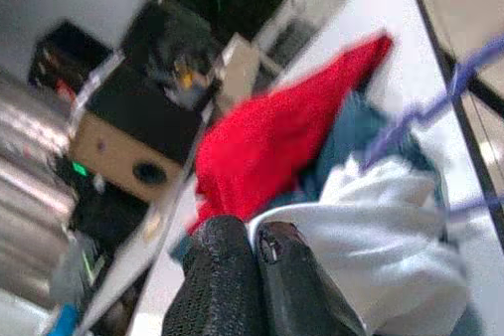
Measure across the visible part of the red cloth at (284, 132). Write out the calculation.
True size ~ 26.4 cm
Edges: (200, 193), (381, 62)
Apparent size = sqrt((381 - 200)**2 + (193 - 62)**2) = 223 px
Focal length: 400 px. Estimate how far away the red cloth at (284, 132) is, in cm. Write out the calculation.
Depth = focal length * true size / apparent size = 400 * 26.4 / 223 = 47.4 cm
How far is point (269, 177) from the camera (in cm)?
43.1
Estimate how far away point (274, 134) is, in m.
0.440
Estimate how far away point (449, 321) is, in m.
0.212
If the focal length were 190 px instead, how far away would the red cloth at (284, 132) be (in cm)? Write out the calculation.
Depth = focal length * true size / apparent size = 190 * 26.4 / 223 = 22.5 cm
